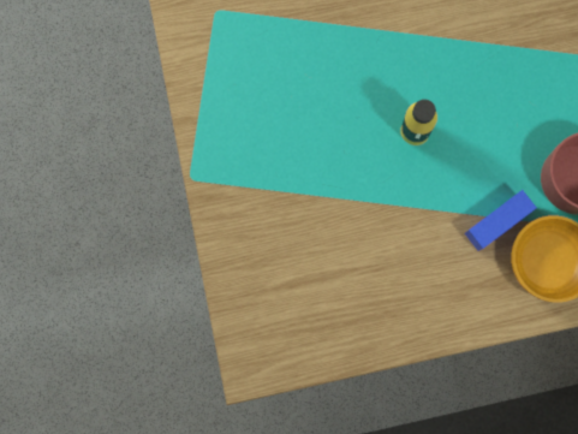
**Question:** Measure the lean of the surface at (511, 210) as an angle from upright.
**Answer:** Approximately 90°

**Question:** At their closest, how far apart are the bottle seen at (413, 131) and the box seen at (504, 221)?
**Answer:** Approximately 5.5 inches

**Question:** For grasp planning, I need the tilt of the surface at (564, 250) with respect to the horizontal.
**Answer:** Approximately 0°

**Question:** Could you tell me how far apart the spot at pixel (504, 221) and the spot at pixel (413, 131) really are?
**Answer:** Approximately 7.0 inches

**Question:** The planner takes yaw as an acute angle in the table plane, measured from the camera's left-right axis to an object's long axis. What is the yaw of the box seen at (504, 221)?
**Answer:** Approximately 36°

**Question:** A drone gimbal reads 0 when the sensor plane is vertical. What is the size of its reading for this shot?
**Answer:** Approximately 80°

